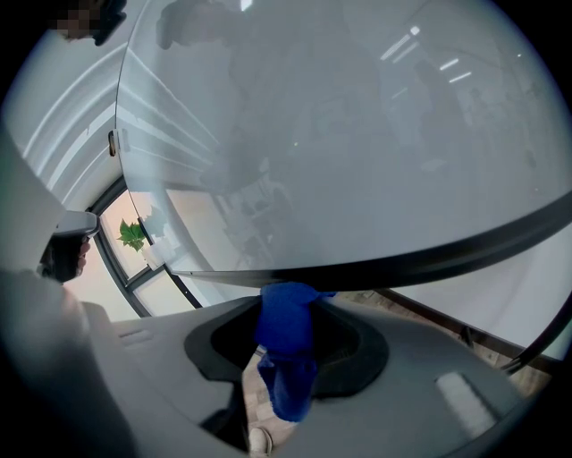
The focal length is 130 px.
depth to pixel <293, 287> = 0.095 metres.
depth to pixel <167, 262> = 0.456 metres.
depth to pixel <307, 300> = 0.090 metres.
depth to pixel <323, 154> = 0.051 metres.
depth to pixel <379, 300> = 0.781 metres.
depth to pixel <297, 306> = 0.086 metres.
